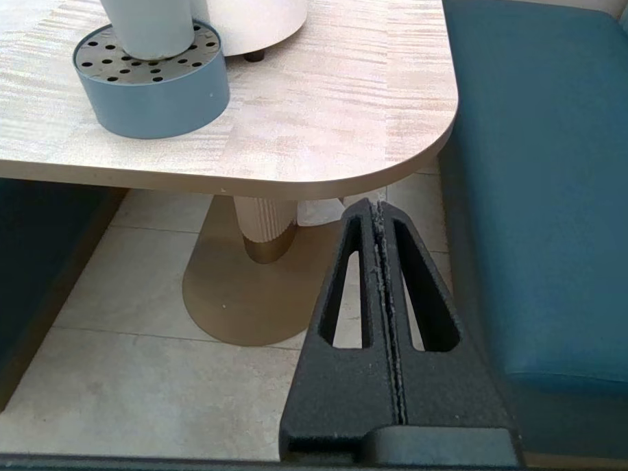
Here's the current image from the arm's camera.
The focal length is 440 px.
### the tray at [153, 95] or the spot at pixel [472, 114] nearer to camera
The tray at [153, 95].

### What's the depth to the spot at pixel [437, 29]? [inches]
20.0 inches.

### For this image, determine the depth of the spot at pixel [396, 161]. [inches]
14.0 inches.

### From the viewpoint of this shot, is the spot at pixel [378, 160] under 33 inches away? Return a boolean.
True

### what is distance of the spot at pixel [266, 319] to the camera
[inches]
44.4 inches.

### Ranking the spot at pixel [14, 110] and the spot at pixel [206, 301] by distance from the camera, which comes out farther?
The spot at pixel [206, 301].

### In three-dimensional space, how far apart are the tray at [153, 95] and the spot at pixel [472, 114]? [inches]
29.9 inches.

